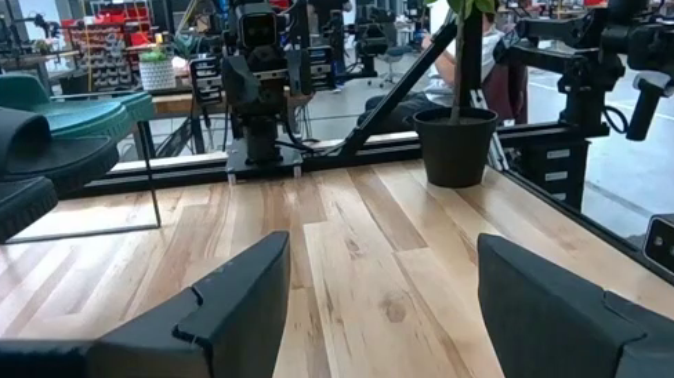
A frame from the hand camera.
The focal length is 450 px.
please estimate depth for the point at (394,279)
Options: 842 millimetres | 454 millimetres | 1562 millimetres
454 millimetres
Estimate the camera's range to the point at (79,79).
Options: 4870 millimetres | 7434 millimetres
4870 millimetres
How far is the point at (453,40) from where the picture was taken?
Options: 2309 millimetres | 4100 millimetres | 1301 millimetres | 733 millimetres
733 millimetres
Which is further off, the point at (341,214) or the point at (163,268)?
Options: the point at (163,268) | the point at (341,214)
the point at (341,214)
